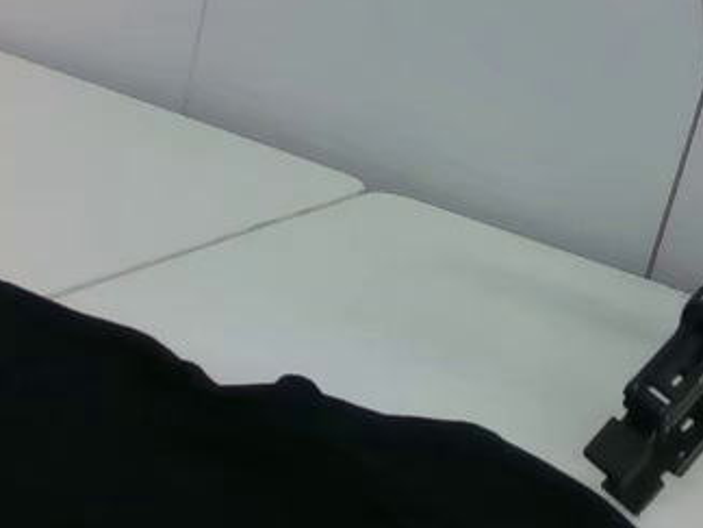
viewer distance to the spot at (x=424, y=440):
52cm
the spot at (x=74, y=513) depth:
42cm
the spot at (x=61, y=357) z-depth:
53cm
viewer distance to the spot at (x=638, y=437):
51cm
